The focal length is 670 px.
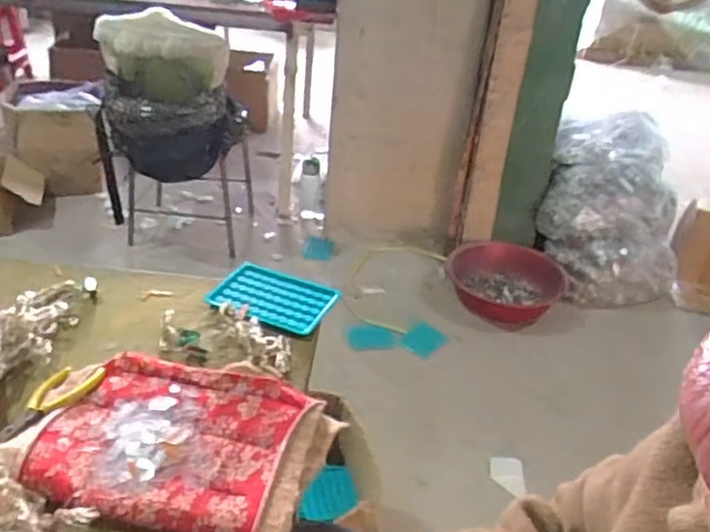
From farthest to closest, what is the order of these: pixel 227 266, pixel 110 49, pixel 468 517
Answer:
1. pixel 227 266
2. pixel 110 49
3. pixel 468 517

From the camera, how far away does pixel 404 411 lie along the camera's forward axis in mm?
1538

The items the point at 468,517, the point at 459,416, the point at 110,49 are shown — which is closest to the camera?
the point at 468,517

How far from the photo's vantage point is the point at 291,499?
1.655 feet

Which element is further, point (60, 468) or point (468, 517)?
point (468, 517)

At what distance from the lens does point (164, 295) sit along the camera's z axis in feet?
2.444

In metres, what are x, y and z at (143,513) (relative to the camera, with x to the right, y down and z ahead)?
(-0.154, 0.180, 0.487)

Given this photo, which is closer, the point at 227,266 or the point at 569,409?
the point at 569,409

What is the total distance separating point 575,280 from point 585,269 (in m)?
0.041

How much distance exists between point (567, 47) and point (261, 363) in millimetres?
1239

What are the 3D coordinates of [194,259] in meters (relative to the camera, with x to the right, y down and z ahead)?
(-0.513, -0.020, 2.136)

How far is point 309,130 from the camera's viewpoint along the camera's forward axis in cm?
284.0

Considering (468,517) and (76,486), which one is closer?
(76,486)

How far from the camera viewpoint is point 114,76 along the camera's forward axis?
5.778 feet

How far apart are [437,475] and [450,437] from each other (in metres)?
0.117

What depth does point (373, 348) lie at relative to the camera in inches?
68.41

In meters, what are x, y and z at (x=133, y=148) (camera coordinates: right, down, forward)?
(-0.624, -0.331, 1.883)

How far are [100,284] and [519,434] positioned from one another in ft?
3.395

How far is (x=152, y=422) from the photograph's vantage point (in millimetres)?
558

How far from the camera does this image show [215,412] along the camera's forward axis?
575mm

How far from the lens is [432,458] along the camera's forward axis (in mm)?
1421

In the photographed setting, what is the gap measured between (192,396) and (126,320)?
16.2 centimetres

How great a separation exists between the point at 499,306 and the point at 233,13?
1176mm
